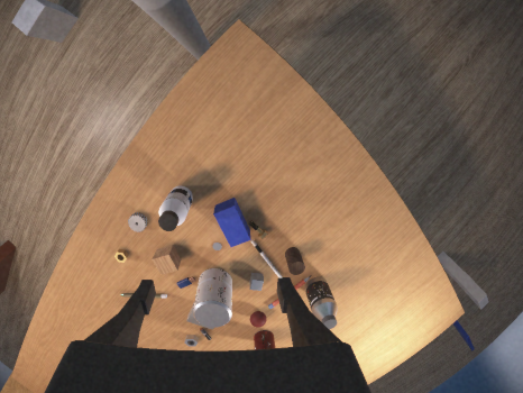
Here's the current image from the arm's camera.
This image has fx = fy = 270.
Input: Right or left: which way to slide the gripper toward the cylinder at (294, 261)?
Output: The answer is right.
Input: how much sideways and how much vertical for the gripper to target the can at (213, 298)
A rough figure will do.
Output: Slide 2 cm to the left and 23 cm down.
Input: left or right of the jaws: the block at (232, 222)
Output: Easy: right.
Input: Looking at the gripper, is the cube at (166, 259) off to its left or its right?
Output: Hmm, left.
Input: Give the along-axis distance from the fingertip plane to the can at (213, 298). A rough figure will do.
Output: 27 cm forward.
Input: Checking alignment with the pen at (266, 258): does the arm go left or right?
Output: The pen at (266, 258)? right.
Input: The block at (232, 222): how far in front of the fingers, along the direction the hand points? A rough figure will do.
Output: The block at (232, 222) is 32 cm ahead.
